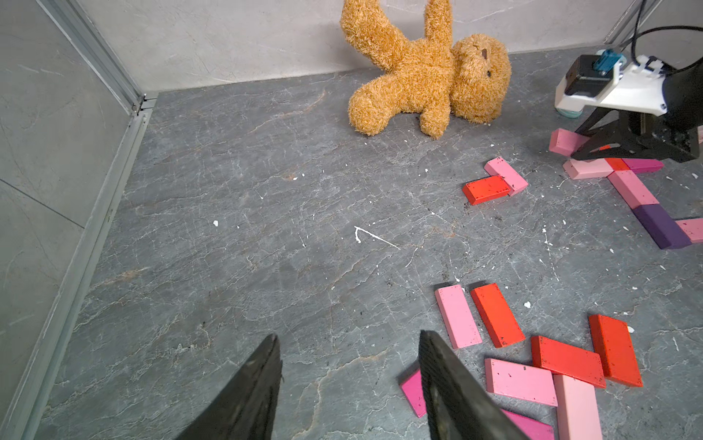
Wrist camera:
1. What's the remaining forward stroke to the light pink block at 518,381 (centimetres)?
8.0 centimetres.
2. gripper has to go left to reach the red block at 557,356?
Nope.
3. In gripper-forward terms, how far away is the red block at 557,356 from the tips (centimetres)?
9.7 centimetres.
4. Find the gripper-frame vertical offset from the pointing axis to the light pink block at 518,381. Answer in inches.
6.2 inches down.
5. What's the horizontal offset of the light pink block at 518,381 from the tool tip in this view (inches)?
6.4 inches right.
